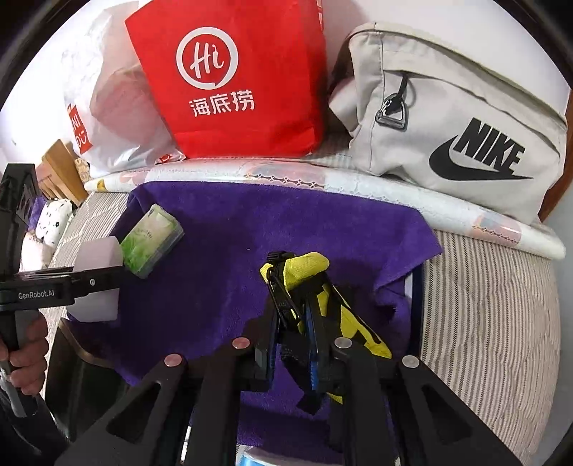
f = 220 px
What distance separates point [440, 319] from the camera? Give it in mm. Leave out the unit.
157
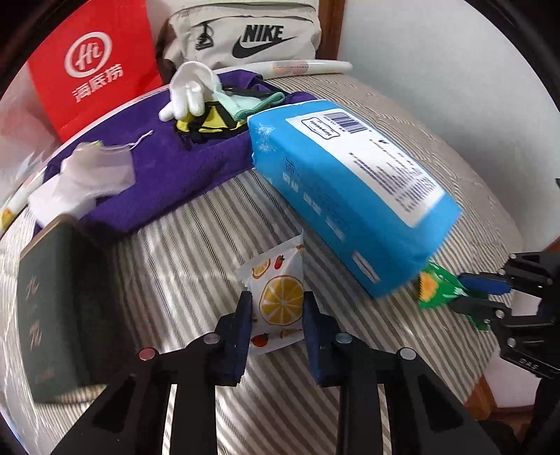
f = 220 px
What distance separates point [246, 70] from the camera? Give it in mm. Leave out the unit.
261
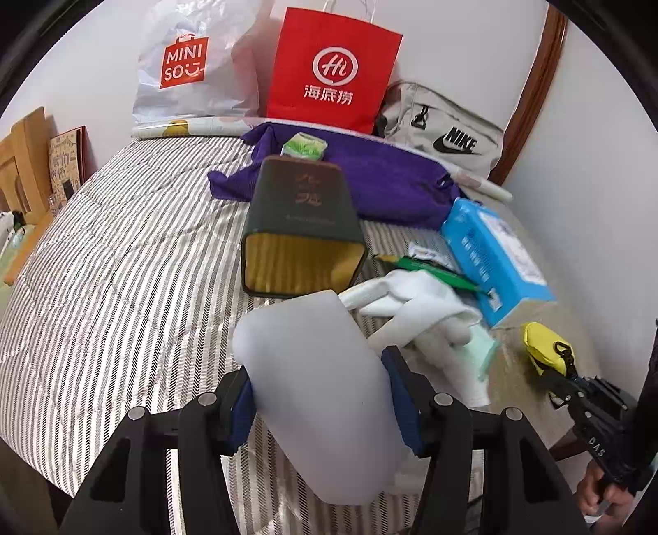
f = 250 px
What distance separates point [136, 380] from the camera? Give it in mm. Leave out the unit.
122
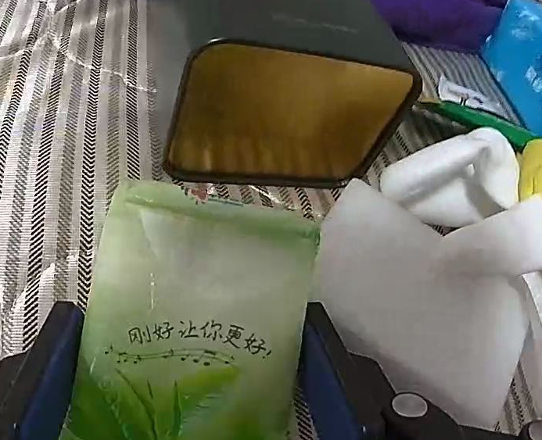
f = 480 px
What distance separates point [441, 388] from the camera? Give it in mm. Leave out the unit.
127
